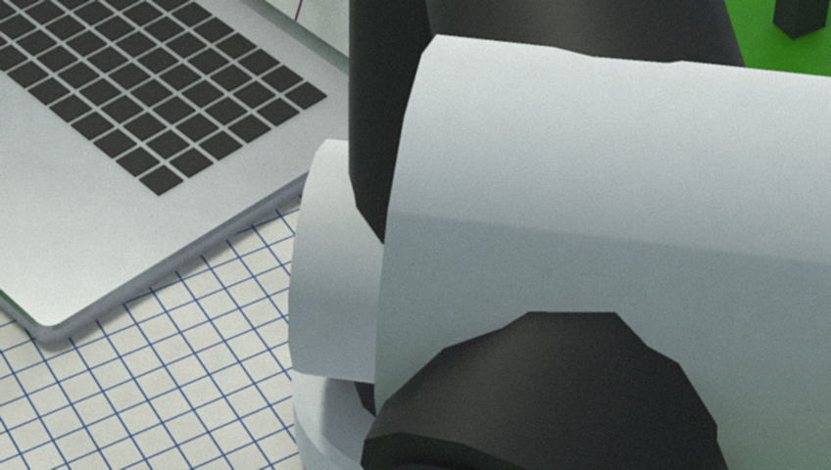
Prompt: Depth reading at the surface at x=188, y=29? [meters] No need to be exact.
Response: 1.06

Prompt: Is the surface at x=213, y=132 less than 2 m out from the lens? Yes or no?
Response: yes

Prompt: Quick one: depth of the surface at x=738, y=13? [meters] No need to be exact.
Response: 2.37

Prompt: Which is the more distant of the surface at x=394, y=200 and the surface at x=25, y=65?
Response: surface at x=25, y=65

Prompt: What is the depth value of the surface at x=573, y=261? [meters] No need to be exact.
Response: 0.41

Prompt: What's the depth of the surface at x=424, y=425 in this frame? [meters] No need to be exact.
Response: 0.41

